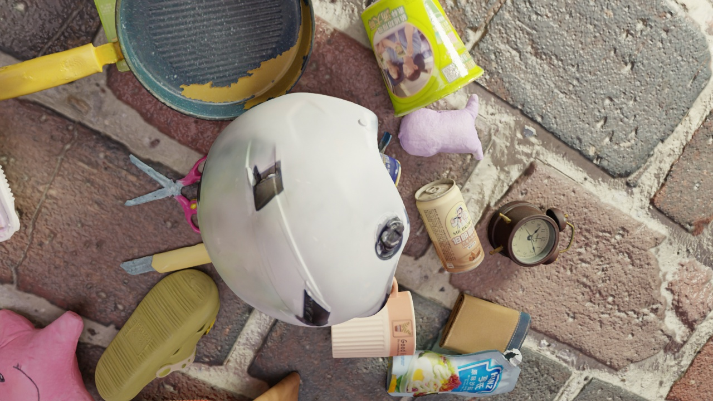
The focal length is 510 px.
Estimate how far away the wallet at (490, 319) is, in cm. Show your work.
Edges: (448, 318), (523, 343)
Physical size ≈ 11.4 cm
Size in pixels = √((523 − 448)² + (343 − 318)²) = 79 px
Distance = focal length × physical size ÷ size in pixels = 510 × 11.4 ÷ 79 = 73.6 cm
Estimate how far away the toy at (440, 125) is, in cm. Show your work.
Edges: (398, 135), (478, 135)
Physical size ≈ 10.0 cm
Size in pixels = 478 − 398 = 80 px
Distance = focal length × physical size ÷ size in pixels = 510 × 10.0 ÷ 80 = 63.8 cm
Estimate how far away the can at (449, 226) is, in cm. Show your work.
Edges: (431, 181), (470, 270)
Physical size ≈ 12.7 cm
Size in pixels = √((470 − 431)² + (270 − 181)²) = 97 px
Distance = focal length × physical size ÷ size in pixels = 510 × 12.7 ÷ 97 = 66.8 cm
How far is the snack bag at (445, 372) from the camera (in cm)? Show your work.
Edges: (387, 374), (520, 372)
Physical size ≈ 19.0 cm
Size in pixels = √((520 − 387)² + (374 − 372)²) = 133 px
Distance = focal length × physical size ÷ size in pixels = 510 × 19.0 ÷ 133 = 72.9 cm
